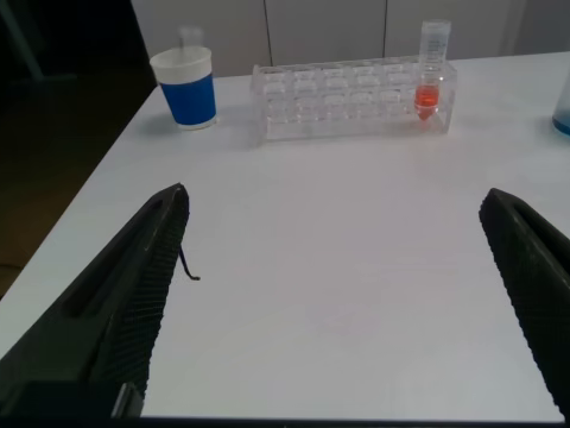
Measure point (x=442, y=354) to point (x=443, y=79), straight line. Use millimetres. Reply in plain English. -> Somewhere around 314 millimeters.
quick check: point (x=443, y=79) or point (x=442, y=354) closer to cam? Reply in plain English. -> The nearer one is point (x=442, y=354).
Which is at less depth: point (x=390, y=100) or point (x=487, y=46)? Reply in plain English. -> point (x=390, y=100)
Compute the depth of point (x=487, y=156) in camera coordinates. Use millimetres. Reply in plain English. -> Close to 421 millimeters.
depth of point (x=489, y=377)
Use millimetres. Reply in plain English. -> Close to 241 millimeters.
